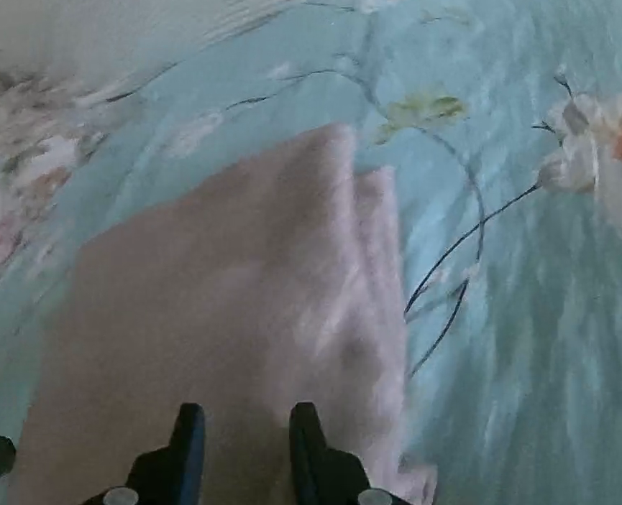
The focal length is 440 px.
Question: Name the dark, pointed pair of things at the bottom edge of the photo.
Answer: Gripper fingers

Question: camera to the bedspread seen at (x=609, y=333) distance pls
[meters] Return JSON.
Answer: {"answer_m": 0.137}

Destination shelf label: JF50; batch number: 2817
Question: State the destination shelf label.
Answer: JF50

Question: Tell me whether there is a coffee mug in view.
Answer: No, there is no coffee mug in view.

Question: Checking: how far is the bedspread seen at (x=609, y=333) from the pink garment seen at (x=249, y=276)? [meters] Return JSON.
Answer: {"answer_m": 0.147}

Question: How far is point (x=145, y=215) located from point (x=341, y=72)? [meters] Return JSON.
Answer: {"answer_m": 0.192}

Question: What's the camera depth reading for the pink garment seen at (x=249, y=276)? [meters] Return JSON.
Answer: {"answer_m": 0.182}

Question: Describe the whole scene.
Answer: A folded piece of dusty pink fabric lies on a blue-green cloth printed with flowers and thin, dark stems. Two black gripper fingers reach in from the bottom edge. The picture is slightly blurry.

